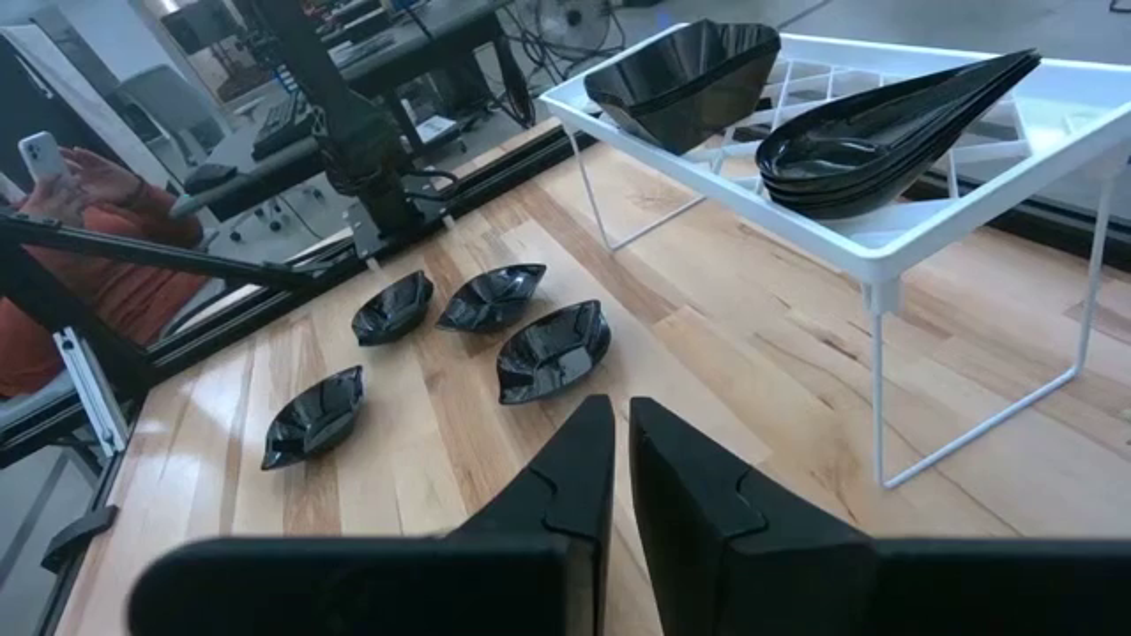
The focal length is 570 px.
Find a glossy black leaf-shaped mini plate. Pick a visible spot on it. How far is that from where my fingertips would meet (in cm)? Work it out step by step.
Where the fingertips would meet: pixel (621, 419), depth ≈ 10.9 cm
Glossy black leaf-shaped mini plate: pixel (311, 424), depth ≈ 46.6 cm
Forward = object depth - fingertip depth = 46.6 - 10.9 = 35.7 cm
Right of the fingertips ≈ -21.8 cm
Down from the fingertips ≈ 6.6 cm
Distance = √(forward² + right² + down²) = √(35.7² + (-21.8)² + 6.6²) = 42.3 cm
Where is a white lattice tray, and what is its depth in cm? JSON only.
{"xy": [1054, 129], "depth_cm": 21.9}
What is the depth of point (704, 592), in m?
0.065
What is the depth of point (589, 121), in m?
0.369
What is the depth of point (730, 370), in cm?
36.6
